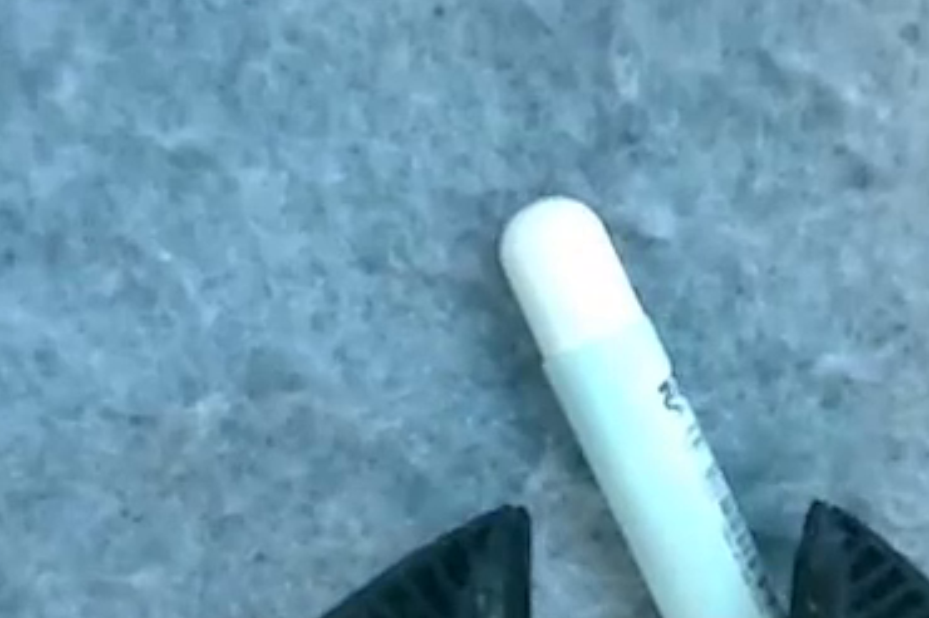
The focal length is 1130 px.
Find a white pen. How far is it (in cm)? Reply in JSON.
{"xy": [621, 385], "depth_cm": 11.2}
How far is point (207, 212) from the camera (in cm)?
11.8
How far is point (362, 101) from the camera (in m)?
0.118
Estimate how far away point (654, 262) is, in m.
0.121
